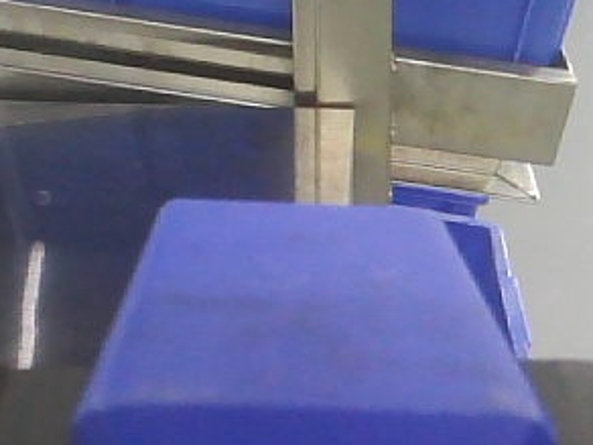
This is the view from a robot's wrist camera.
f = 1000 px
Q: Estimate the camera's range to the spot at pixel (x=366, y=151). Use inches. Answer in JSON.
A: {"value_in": 26.5}
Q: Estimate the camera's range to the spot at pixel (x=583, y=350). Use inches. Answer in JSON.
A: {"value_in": 60.8}
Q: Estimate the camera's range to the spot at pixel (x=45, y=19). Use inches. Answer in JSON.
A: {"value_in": 26.9}
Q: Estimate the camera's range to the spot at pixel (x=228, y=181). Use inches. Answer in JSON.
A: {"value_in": 22.9}
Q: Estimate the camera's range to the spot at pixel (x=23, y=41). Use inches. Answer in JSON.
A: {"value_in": 27.2}
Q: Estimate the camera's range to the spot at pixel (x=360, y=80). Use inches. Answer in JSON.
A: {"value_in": 25.5}
